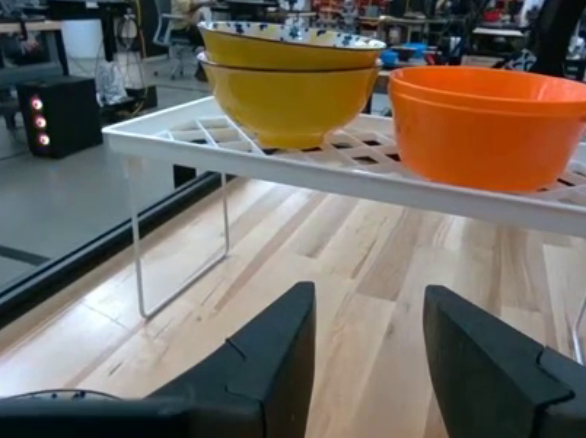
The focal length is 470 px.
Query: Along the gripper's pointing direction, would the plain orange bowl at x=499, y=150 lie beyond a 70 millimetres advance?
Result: yes
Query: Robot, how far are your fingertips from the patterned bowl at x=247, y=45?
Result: 20.8 centimetres
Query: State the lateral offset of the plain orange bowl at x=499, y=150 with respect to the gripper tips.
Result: right by 7.3 centimetres
